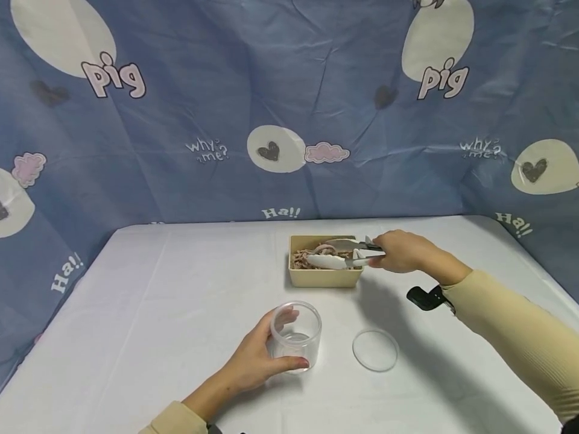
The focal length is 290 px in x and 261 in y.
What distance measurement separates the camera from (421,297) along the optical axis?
0.41 m

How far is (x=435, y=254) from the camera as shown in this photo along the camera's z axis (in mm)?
387

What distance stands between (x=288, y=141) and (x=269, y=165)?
78 mm

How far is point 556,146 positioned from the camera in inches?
20.54

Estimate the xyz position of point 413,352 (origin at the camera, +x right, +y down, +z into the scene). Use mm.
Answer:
(207, 252, 482)

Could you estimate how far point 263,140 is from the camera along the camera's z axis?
57.9 cm

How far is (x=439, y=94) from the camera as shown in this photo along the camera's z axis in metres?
0.57

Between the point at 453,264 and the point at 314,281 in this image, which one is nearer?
the point at 453,264

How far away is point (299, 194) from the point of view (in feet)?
2.26

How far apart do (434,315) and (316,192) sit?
367 mm

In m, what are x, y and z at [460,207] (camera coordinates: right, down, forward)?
(0.454, -0.027, 0.763)

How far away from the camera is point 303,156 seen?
596 mm

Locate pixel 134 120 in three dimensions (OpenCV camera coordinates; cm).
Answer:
(-30.0, -20.8, 55.7)

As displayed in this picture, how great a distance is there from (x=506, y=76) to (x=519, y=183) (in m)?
0.24

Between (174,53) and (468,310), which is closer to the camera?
(468,310)

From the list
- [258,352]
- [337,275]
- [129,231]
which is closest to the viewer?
[258,352]

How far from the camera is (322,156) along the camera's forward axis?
599 mm

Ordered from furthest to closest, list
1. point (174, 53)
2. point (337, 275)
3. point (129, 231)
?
point (129, 231) → point (337, 275) → point (174, 53)

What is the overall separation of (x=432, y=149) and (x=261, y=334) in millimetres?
560

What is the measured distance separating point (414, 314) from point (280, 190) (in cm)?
40.0

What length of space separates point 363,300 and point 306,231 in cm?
25.0

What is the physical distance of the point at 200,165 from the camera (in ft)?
2.08
